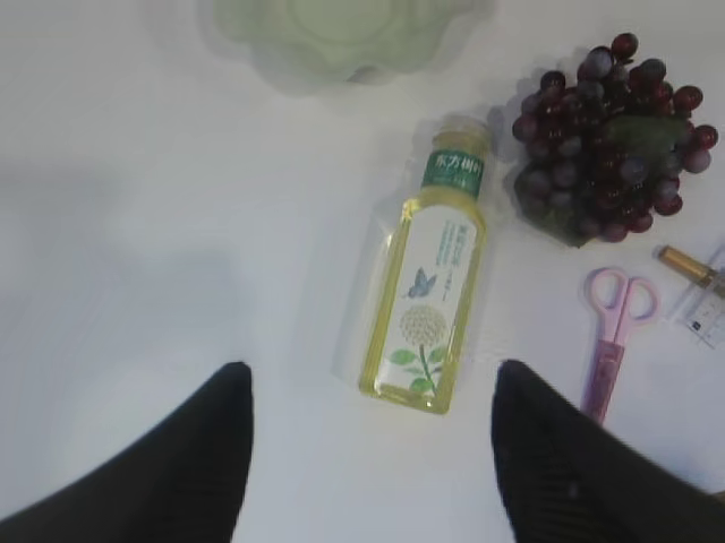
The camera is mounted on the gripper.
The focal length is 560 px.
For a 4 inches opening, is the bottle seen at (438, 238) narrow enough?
yes

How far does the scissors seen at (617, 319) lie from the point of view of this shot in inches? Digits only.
16.2

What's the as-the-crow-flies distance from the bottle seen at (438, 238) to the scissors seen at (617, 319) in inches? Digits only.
6.2

